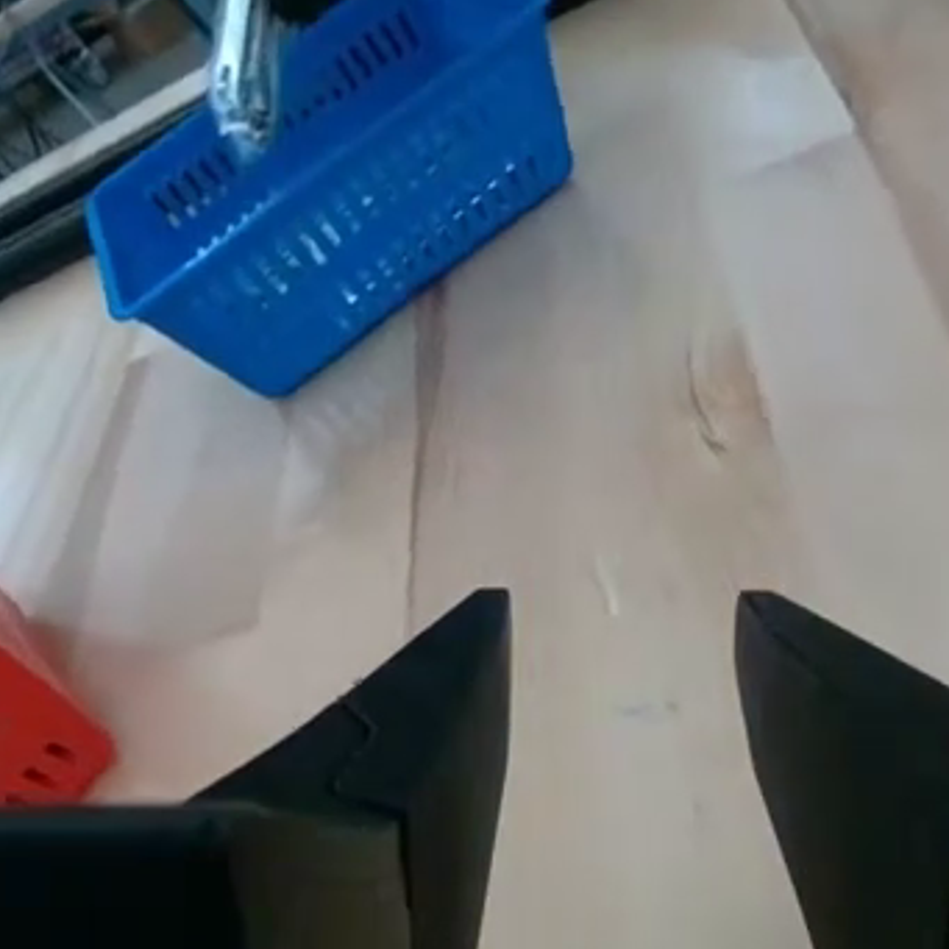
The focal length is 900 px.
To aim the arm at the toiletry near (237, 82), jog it 9.5 cm left and 7.4 cm up.
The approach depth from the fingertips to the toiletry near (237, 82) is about 17.1 cm.
